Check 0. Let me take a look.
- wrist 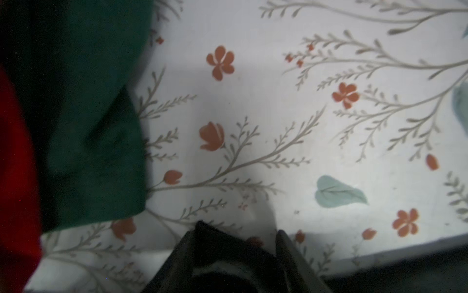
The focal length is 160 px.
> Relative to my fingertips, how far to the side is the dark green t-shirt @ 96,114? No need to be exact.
6 cm left
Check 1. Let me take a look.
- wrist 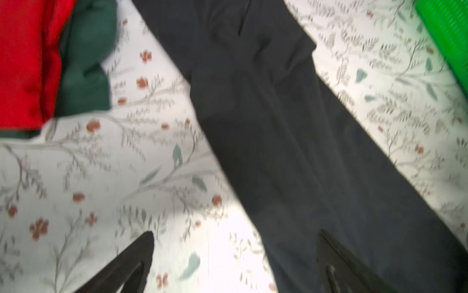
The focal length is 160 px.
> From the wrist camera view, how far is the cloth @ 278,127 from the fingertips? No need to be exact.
About 16 cm
